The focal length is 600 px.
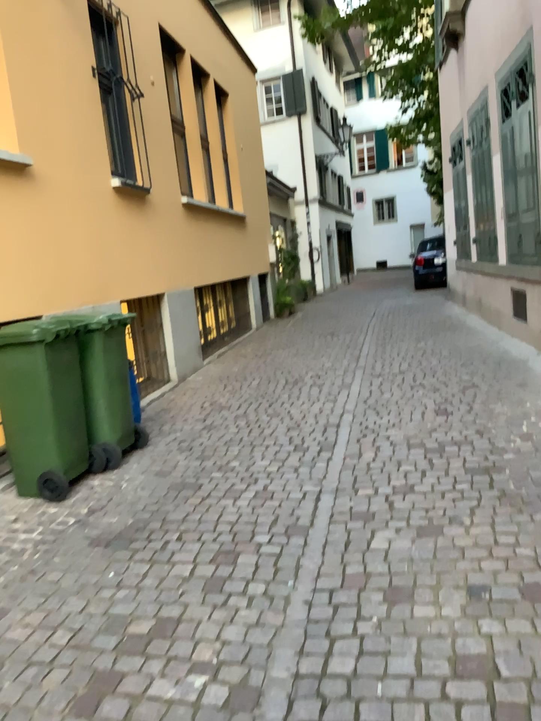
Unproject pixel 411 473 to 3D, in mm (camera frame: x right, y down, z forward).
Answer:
(824, 700, 3488)

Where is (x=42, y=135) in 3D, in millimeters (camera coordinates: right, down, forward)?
(-1688, -1617, 4473)

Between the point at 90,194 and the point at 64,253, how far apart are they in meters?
0.69

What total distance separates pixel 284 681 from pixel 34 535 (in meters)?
1.71

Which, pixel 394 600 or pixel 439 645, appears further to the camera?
pixel 394 600

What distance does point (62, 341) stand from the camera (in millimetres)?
3590

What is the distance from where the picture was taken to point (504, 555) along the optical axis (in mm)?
2461

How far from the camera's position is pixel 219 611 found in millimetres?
2338

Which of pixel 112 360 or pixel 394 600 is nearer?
pixel 394 600

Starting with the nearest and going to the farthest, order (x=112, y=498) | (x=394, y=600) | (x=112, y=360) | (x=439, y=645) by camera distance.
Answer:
(x=439, y=645), (x=394, y=600), (x=112, y=498), (x=112, y=360)

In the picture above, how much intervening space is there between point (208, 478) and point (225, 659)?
1.69 metres

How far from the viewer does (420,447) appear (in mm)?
3889

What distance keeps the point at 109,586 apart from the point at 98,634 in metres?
0.33

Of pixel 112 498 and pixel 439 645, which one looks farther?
pixel 112 498

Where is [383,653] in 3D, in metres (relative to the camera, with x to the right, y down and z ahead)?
(0.38, 0.99, 1.98)

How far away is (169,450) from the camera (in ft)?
14.2

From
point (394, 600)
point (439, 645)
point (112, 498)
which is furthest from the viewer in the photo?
point (112, 498)

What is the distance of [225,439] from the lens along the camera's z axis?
4500mm

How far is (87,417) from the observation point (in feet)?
12.7

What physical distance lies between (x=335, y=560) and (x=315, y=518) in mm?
441

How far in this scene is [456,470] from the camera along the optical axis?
3.41 metres

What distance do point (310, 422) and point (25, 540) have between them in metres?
2.35

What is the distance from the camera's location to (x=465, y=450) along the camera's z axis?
3697mm
